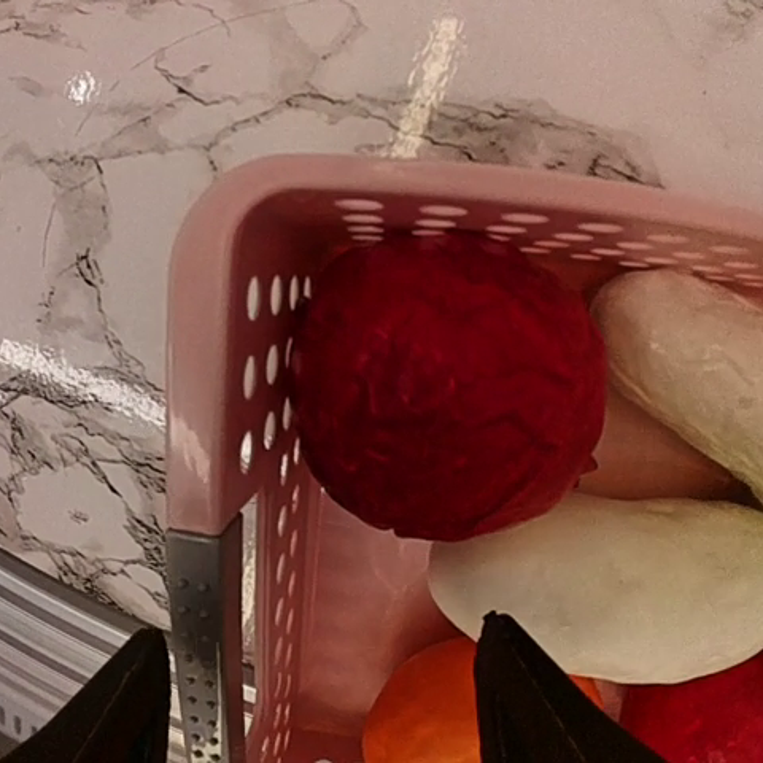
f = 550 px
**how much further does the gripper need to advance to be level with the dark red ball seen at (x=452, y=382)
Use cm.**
Looks like 2.1 centimeters.

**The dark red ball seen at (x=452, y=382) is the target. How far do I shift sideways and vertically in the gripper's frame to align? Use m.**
Move the gripper 0.023 meters to the right and 0.046 meters up.

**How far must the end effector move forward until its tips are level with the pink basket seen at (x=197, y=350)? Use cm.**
2.1 centimeters forward.

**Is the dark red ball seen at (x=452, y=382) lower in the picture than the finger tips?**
No.

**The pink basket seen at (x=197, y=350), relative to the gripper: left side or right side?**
Going by the photo, left.

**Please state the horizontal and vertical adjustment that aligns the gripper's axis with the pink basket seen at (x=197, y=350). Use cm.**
The sideways and vertical offset from the gripper's axis to the pink basket seen at (x=197, y=350) is 2.0 centimeters to the left and 5.2 centimeters up.

